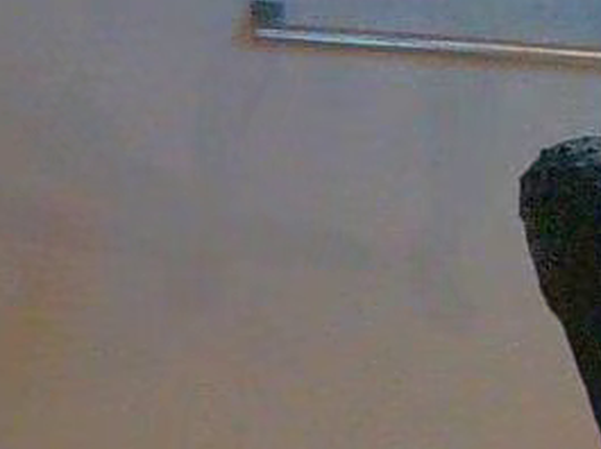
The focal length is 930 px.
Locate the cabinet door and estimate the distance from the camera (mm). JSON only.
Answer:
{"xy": [343, 264], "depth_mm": 548}

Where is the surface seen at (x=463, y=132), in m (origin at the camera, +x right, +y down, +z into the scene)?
(0.083, -0.049, 0.493)

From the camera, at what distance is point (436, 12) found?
0.445 meters

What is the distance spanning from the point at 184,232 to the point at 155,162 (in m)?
0.052

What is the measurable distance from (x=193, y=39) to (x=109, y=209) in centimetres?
12.2

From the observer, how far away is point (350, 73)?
465 mm

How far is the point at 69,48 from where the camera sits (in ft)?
1.472

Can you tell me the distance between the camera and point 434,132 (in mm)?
492

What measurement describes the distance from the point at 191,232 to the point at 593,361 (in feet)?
1.456

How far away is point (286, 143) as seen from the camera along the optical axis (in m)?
0.492

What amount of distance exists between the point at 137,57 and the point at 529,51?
0.191 m

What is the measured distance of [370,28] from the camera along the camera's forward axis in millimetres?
448

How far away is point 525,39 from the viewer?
46.0cm

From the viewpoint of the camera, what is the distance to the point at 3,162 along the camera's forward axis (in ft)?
1.621

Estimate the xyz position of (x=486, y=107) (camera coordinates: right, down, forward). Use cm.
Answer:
(9.3, -6.1, 48.4)
